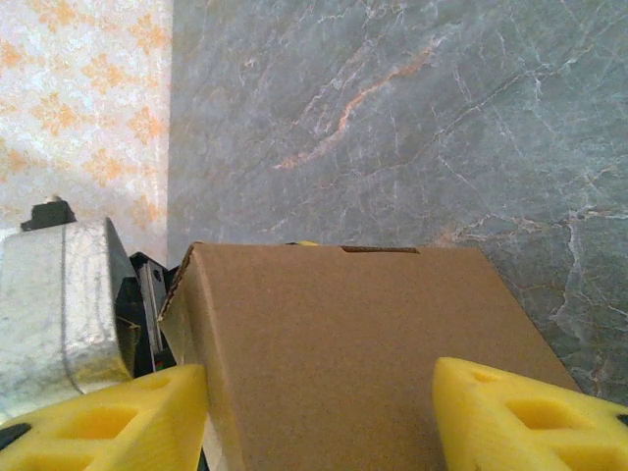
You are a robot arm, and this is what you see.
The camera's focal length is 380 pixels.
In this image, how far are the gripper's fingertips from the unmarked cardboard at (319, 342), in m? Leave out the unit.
0.008
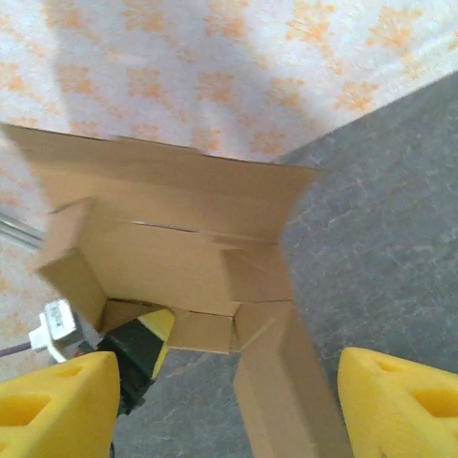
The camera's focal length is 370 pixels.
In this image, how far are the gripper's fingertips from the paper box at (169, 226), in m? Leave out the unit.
0.145
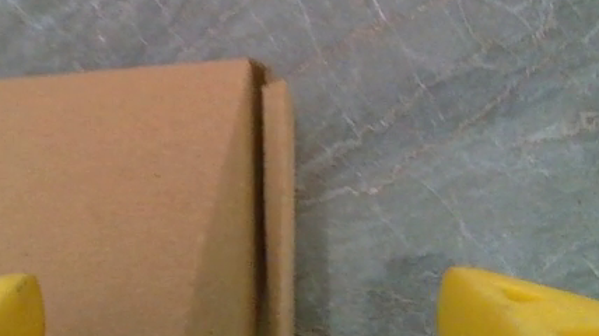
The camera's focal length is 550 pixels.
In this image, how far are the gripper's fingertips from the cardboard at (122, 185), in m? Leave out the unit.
0.057
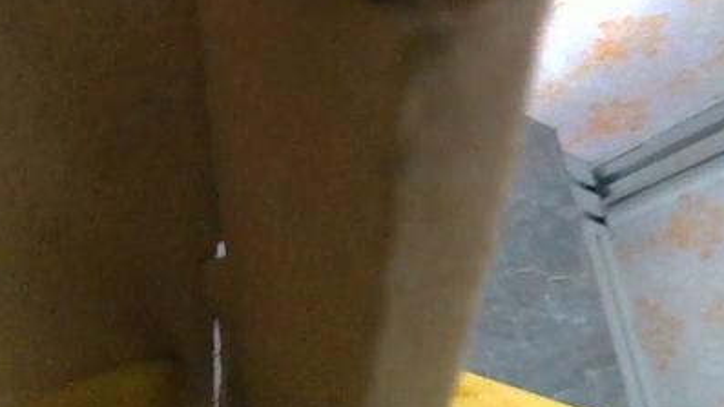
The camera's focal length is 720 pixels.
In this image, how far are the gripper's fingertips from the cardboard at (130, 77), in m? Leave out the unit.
0.044
